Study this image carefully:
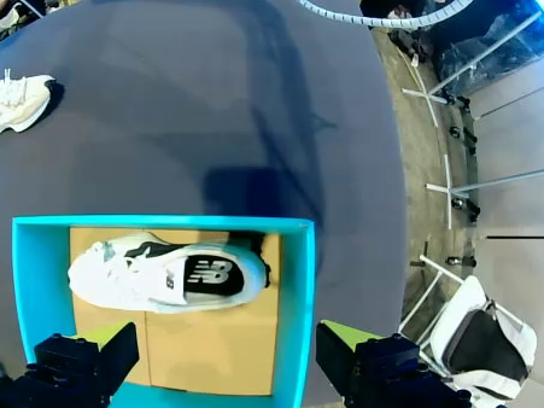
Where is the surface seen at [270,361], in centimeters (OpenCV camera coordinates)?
(0.7, 25.2, 35.7)

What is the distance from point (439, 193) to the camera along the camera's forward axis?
134.9 cm

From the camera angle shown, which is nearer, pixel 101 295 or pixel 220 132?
pixel 101 295

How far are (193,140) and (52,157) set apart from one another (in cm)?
28.6

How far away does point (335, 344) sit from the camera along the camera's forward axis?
91 mm

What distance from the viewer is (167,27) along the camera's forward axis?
1.339 ft

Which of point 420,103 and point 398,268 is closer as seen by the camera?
point 398,268

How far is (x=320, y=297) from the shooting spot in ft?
1.269

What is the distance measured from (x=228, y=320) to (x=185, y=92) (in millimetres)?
385

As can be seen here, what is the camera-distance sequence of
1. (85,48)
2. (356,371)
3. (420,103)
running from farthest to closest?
(420,103) > (85,48) > (356,371)

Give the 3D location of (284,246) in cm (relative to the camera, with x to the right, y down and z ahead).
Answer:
(1.8, 6.3, 37.3)

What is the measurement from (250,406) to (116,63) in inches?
26.56

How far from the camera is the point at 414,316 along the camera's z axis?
1226mm

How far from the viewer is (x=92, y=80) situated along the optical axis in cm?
37.3

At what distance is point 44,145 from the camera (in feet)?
1.126

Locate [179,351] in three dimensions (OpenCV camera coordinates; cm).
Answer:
(-14.1, 23.6, 33.7)

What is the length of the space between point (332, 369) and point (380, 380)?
39mm

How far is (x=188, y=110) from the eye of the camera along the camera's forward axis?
0.391m

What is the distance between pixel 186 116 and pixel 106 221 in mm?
236

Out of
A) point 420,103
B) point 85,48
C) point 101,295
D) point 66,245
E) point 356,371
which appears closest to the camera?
point 356,371

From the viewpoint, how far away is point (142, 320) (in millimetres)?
336

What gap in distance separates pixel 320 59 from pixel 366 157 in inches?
8.28

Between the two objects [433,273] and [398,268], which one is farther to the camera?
[433,273]
